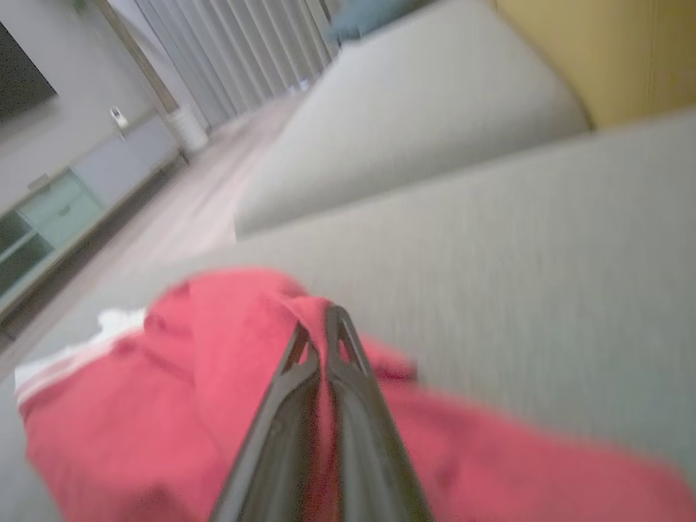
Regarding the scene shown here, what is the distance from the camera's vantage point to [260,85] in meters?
3.643

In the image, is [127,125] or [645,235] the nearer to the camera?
[645,235]

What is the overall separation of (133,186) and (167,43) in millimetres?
1929

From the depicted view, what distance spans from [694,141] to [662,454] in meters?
0.222

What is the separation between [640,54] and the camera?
373 mm

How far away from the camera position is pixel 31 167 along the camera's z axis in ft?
7.178

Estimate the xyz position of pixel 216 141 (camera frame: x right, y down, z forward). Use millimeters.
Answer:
(-1204, -1094, 3269)

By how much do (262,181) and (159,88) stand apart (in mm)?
3167

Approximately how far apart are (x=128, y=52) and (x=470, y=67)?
3.433 metres

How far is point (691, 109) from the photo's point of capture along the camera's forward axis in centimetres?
37.0

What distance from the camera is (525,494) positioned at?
110mm

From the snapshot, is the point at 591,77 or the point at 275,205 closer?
the point at 591,77

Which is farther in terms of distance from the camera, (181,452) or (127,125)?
(127,125)

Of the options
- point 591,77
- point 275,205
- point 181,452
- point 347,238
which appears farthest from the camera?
point 275,205

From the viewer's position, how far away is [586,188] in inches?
9.60

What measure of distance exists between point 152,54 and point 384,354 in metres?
4.221

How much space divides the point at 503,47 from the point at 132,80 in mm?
3453

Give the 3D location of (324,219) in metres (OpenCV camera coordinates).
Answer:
(-0.025, -0.043, 0.379)

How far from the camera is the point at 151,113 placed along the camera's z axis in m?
2.781

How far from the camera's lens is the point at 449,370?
0.573 feet

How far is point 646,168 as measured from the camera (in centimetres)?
23.8

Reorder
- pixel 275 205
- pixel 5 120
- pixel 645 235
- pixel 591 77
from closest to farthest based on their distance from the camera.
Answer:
pixel 645 235
pixel 591 77
pixel 275 205
pixel 5 120

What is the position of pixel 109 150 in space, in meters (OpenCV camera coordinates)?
(-1.629, -0.761, 2.369)
